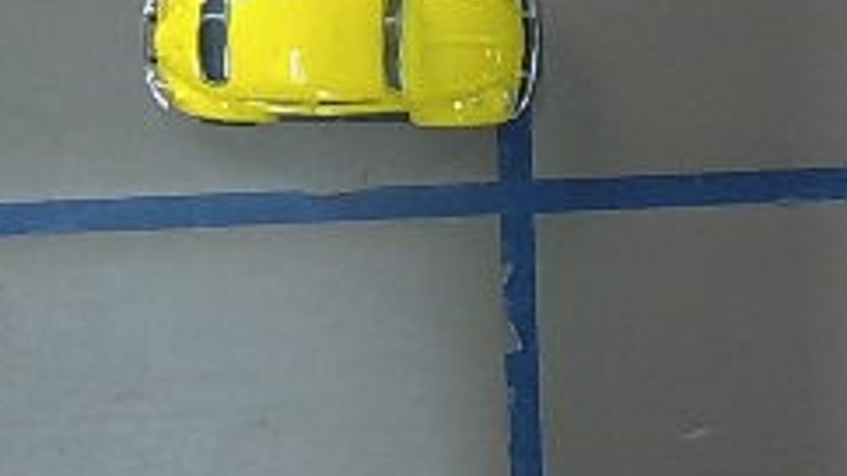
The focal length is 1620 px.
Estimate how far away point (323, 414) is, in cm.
49.0
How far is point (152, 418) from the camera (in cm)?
49.1
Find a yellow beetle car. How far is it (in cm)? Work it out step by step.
Position in the image: (253, 40)
Endpoints: (145, 42), (537, 42)
Size in the image = 537 - 145 = 392 px
Physical size ≈ 11.2 cm
Depth = focal length × physical size / size in the image = 1620 × 11.2 / 392 = 46.3 cm
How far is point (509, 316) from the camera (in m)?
0.487
